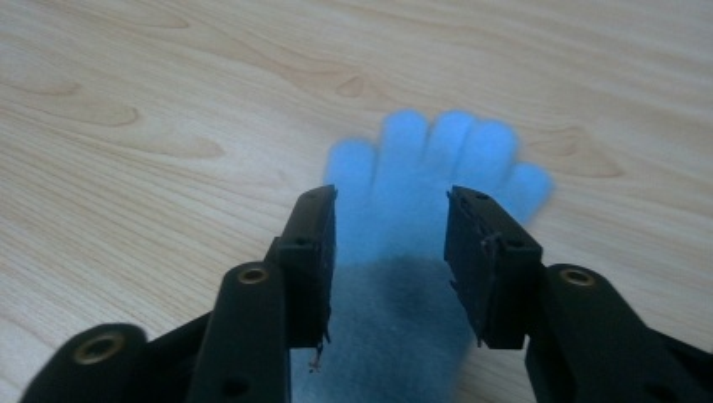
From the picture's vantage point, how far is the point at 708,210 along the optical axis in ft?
0.462

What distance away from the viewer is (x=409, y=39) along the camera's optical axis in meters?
0.187

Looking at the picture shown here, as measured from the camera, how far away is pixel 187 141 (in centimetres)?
16.8

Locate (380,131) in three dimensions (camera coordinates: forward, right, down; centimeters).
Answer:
(16.0, 1.1, -3.1)

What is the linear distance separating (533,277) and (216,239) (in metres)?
0.118

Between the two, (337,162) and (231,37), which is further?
(231,37)

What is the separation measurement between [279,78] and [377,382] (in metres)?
0.143

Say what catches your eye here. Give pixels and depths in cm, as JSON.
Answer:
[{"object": "blue glove", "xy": [421, 193], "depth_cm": 14.0}]

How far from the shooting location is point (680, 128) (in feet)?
0.516

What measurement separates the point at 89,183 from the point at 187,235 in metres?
0.056

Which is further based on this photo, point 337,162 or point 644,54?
point 644,54

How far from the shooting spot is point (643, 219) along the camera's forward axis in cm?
14.1

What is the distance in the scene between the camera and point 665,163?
150 mm

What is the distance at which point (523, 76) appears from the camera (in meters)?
0.173

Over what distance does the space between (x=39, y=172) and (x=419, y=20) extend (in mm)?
198

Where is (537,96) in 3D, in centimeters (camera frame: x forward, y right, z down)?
(16.8, 8.4, -4.9)

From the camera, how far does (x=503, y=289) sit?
0.241ft

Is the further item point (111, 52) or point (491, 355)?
point (111, 52)
